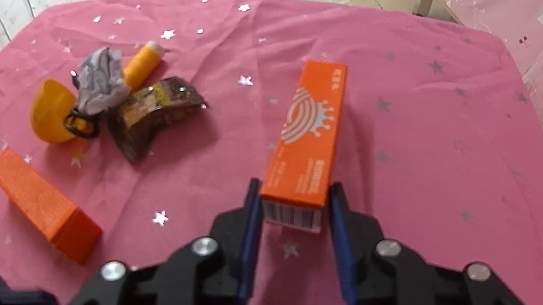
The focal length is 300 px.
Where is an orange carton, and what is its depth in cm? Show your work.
Location: (307, 145)
Endpoints: (278, 139), (335, 149)
Size in the image = sqrt((335 - 278)^2 + (149 - 139)^2) = 58 px
Physical size: about 2.3 cm
Depth = focal length * physical size / size in the image = 300 * 2.3 / 58 = 11.9 cm
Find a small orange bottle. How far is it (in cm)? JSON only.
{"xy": [143, 61], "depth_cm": 18.9}
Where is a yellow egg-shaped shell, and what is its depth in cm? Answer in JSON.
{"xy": [52, 118], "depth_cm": 13.6}
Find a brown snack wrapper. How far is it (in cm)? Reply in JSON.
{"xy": [153, 115], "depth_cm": 15.1}
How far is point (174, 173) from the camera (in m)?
0.147
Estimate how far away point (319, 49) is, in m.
0.216
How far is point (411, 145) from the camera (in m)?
0.161
